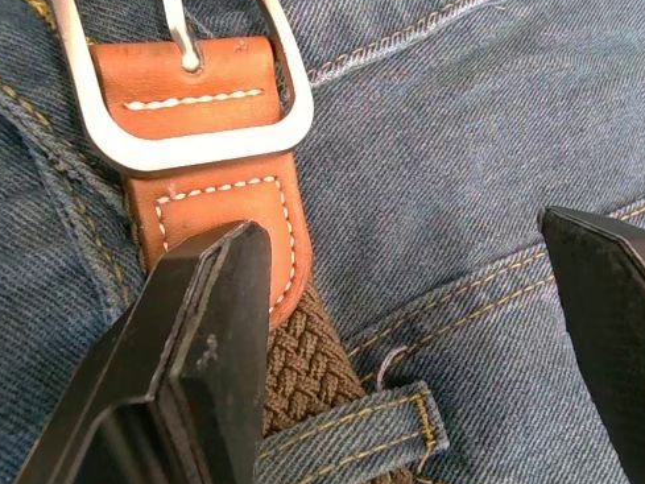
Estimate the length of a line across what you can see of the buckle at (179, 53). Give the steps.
Real size ≈ 4.6 cm
Endpoints: (70, 72), (291, 34)
Size in the image = √((291 - 70)² + (72 - 34)²) = 224 px
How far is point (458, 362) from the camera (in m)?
0.113
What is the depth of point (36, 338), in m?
0.087
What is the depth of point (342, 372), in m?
0.102
